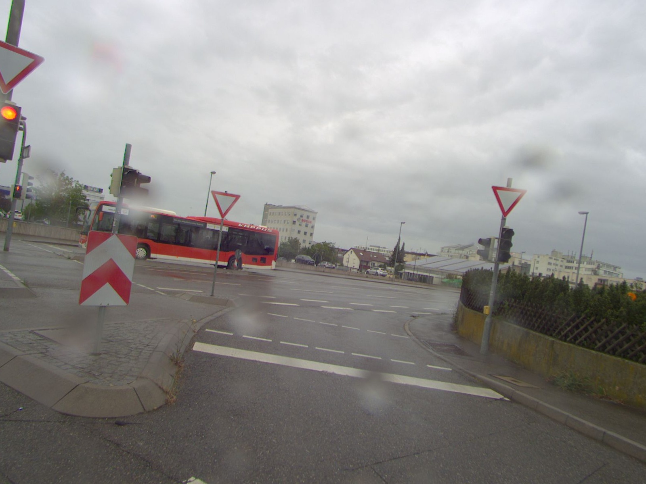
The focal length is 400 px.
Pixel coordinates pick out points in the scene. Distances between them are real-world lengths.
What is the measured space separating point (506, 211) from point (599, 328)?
3.53 metres

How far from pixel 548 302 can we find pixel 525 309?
67cm

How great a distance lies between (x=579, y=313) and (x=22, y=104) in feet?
33.9

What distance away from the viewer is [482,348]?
10.9 m

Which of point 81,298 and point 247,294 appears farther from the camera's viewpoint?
point 247,294

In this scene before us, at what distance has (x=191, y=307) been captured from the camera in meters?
9.54

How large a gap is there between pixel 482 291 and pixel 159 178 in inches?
409

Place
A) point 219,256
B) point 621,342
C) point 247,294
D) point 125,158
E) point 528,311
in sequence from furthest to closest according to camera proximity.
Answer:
point 219,256
point 247,294
point 528,311
point 125,158
point 621,342

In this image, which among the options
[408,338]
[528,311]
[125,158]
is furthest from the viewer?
[408,338]

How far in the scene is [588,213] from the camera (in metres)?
29.8

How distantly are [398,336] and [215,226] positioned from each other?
17518mm

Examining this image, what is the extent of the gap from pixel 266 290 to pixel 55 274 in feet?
46.6

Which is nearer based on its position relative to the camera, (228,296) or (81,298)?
(81,298)

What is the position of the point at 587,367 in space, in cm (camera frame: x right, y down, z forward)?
(475, 218, 712)

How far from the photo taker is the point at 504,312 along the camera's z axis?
1023 centimetres

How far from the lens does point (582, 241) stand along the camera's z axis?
2971 centimetres

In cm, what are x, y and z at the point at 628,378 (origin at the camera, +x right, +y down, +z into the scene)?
(499, 215, 646)

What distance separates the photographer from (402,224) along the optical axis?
54525mm

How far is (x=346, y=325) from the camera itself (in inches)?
447

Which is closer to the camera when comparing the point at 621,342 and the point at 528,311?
the point at 621,342

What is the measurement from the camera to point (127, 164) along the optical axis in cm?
831

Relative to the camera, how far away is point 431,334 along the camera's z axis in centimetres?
1233

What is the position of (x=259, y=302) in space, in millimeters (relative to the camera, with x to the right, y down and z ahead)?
(-2101, 1941, 13191)
